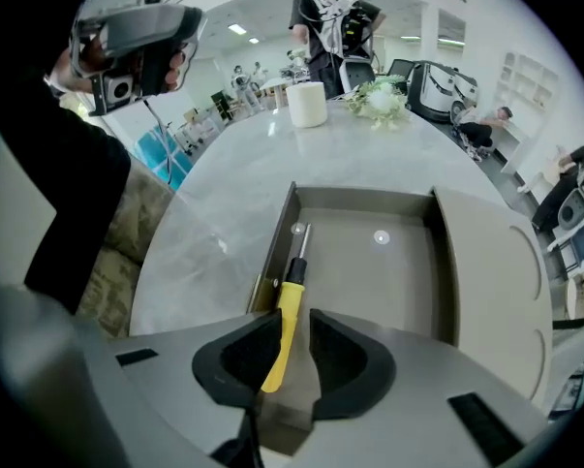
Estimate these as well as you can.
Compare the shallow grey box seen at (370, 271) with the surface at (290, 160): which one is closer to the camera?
The shallow grey box seen at (370, 271).
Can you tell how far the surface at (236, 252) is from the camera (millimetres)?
~177 mm.
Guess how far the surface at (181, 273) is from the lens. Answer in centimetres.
~17.9 cm.
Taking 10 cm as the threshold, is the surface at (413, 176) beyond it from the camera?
Yes.
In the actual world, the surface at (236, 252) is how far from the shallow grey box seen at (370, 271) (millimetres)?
~153 mm.
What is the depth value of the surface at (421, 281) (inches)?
~4.3 in.
